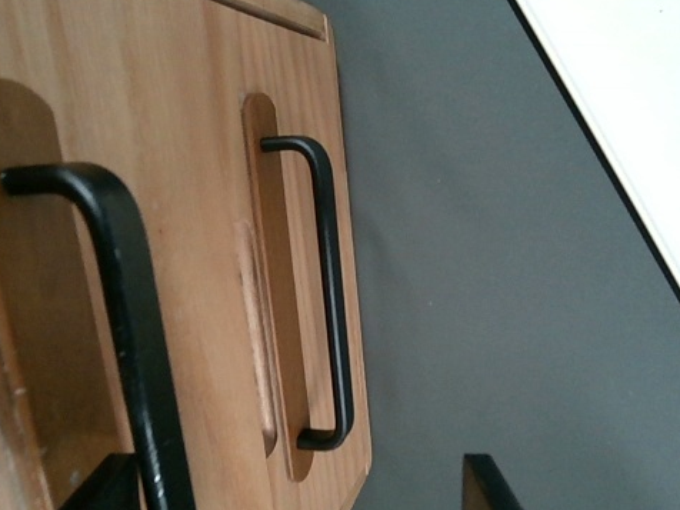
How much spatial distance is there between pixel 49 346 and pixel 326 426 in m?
0.21

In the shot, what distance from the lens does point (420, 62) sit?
0.36m

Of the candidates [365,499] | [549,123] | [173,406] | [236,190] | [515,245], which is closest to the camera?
[173,406]

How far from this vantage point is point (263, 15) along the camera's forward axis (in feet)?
0.96

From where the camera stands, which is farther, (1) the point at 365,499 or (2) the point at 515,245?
(1) the point at 365,499

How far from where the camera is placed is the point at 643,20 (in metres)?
0.32

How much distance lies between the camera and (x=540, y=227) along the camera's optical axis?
0.36 metres

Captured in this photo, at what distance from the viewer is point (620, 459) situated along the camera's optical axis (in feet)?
1.24

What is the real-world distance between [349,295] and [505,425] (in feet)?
0.49

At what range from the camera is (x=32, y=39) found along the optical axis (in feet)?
0.49

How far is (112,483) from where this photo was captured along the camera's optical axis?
122 millimetres

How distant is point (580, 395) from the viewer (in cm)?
37.6

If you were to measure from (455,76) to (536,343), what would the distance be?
0.614 ft

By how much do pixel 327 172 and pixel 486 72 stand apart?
148mm

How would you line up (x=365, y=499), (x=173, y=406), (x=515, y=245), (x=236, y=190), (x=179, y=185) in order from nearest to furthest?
(x=173, y=406)
(x=179, y=185)
(x=236, y=190)
(x=515, y=245)
(x=365, y=499)

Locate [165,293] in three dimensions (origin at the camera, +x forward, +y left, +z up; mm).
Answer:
(199, 64, -14)

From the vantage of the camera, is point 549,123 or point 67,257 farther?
point 549,123

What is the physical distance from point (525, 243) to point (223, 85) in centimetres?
22.3

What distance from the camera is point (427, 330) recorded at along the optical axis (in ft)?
1.33

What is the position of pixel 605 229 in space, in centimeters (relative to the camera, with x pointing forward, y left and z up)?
(34.9, -16.6, 1.6)

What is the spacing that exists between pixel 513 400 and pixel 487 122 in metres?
0.20

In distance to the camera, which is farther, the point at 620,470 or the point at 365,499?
the point at 365,499

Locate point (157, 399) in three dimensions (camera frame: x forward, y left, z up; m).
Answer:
(0.139, 0.047, -0.037)
